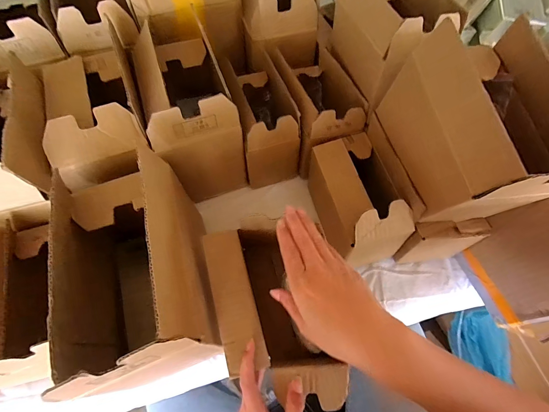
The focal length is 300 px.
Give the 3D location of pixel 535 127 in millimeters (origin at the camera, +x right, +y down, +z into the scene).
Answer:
(264, -79, 304)

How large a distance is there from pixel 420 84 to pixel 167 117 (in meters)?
0.299

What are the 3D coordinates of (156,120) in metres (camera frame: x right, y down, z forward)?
(-0.148, -0.107, 0.375)

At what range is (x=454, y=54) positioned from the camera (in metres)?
0.283

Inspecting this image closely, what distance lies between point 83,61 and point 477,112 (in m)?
0.573

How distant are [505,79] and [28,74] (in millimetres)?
628

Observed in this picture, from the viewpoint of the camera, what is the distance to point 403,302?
0.480 meters

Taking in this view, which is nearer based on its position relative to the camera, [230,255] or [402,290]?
[230,255]

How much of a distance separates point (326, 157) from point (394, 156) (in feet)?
0.327

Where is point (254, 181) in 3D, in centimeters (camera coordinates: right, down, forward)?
(-3.7, -4.6, 55.4)

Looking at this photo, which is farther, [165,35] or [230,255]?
[165,35]

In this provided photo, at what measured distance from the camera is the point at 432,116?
1.042 ft

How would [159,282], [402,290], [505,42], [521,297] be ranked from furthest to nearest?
[402,290] > [521,297] > [505,42] > [159,282]

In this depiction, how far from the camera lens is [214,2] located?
1.706ft

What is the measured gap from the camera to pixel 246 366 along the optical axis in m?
0.328

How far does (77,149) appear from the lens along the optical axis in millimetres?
409

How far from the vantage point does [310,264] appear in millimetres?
300

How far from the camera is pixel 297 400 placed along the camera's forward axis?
32.5 centimetres

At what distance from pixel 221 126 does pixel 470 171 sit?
0.304 metres

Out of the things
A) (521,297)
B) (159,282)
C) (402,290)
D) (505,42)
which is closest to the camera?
(159,282)

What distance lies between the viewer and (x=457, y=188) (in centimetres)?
30.6

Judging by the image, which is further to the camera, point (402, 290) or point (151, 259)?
point (402, 290)

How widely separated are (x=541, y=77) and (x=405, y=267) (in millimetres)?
312
